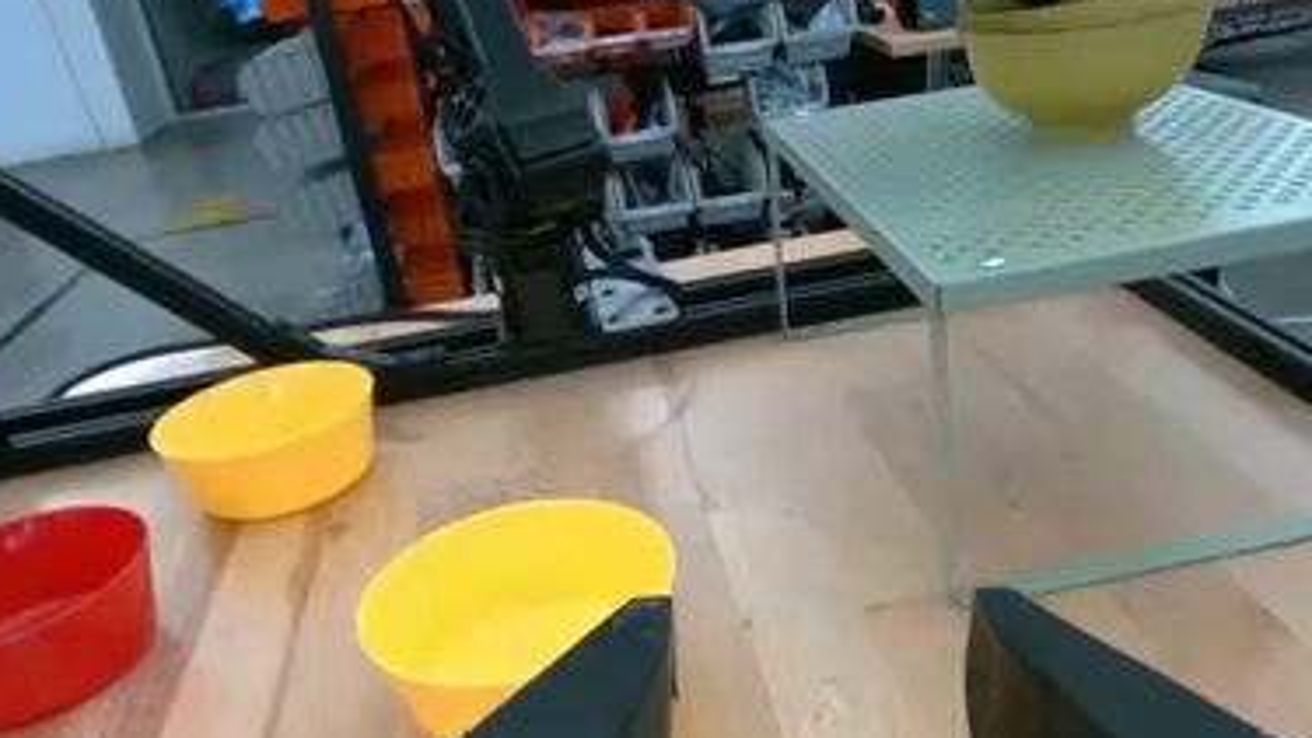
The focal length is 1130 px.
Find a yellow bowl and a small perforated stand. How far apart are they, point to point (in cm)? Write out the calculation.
Yellow bowl: at (295, 452), depth ≈ 57.5 cm
Small perforated stand: at (1002, 215), depth ≈ 44.8 cm
Offset in the image plane ≈ 33.9 cm
Depth offset = 57.5 - 44.8 = 12.7 cm
Distance = √(offset in the image plane² + depth offset²) = √(33.9² + 12.7²) = 36.2 cm
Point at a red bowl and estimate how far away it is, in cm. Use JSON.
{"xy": [15, 669], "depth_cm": 44.5}
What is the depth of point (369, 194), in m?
2.667
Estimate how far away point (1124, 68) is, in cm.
48.4
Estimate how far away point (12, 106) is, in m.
4.739
